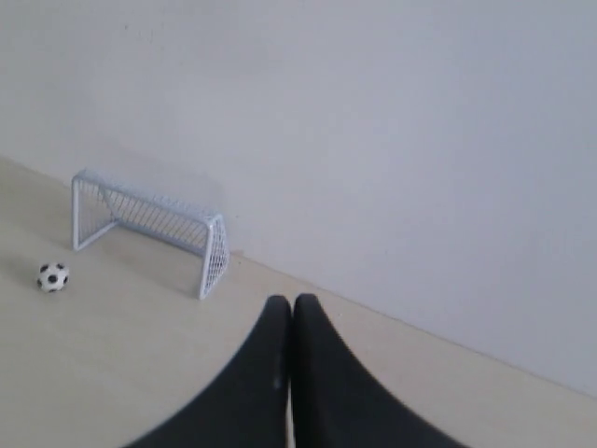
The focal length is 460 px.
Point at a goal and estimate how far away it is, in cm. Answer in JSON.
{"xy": [106, 204], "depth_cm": 69.4}
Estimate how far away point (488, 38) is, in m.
0.475
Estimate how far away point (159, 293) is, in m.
0.624
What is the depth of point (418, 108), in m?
0.530
